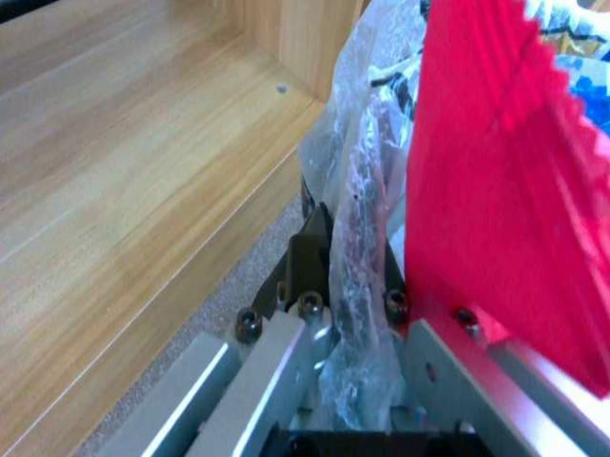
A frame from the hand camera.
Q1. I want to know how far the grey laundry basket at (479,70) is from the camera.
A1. I can't spot any grey laundry basket.

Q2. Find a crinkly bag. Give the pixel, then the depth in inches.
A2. (363,209), 4.5 inches

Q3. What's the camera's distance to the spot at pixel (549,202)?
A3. 2.6 inches.

